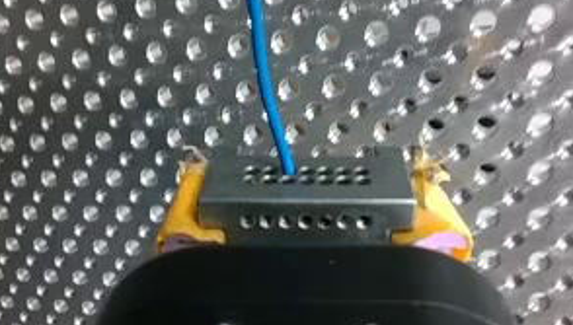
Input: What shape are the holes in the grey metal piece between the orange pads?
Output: The holes are round.
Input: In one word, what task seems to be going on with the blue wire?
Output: Insertion
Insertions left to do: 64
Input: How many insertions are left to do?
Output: There are 64 insertions left to do.
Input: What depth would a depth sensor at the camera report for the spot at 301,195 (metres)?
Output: 0.120
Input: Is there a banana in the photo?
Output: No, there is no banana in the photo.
